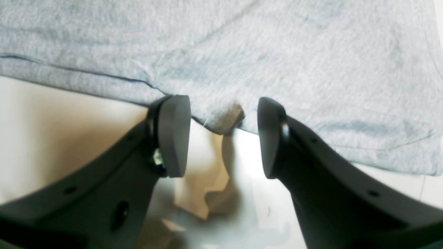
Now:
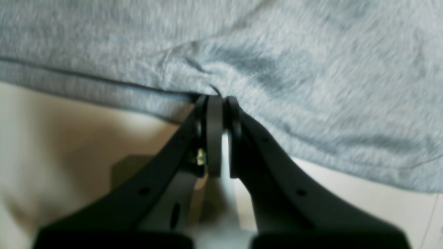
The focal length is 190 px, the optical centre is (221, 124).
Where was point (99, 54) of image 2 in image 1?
[101, 55]
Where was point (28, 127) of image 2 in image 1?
[36, 119]
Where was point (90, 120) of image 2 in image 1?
[93, 112]
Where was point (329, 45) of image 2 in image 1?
[309, 41]
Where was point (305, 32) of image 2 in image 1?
[286, 30]
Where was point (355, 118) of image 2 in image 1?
[335, 106]
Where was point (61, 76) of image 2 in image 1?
[65, 72]
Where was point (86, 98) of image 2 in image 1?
[88, 92]
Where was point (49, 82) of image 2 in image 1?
[55, 78]
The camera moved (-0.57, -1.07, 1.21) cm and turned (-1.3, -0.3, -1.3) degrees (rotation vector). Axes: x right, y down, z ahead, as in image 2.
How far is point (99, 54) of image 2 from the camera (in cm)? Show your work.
In image 1: (101, 55)
Lens distortion: small
Without the rotation = (101, 55) rotated by (1.3, 0.3, 1.3) degrees = (103, 48)
Shift in y = 48 − 54 = -6 px, too small to triangulate
Estimated depth ≈ 11.8 cm
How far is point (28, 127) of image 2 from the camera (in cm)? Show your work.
In image 1: (36, 119)
Lens distortion: small
Without the rotation = (36, 119) rotated by (1.3, 0.3, 1.3) degrees = (38, 111)
Shift in y = 111 − 127 = -16 px
Pixels from centre = 111 − 124 = -13 px
Depth = (focal length × move down − pixels from centre × move ahead) / shift = (190 × (-1.07) − (-13) × 1.21) / (-16) = (-203.3 − (-15.73)) / (-16) = -187.57 / (-16) = 11.7 cm
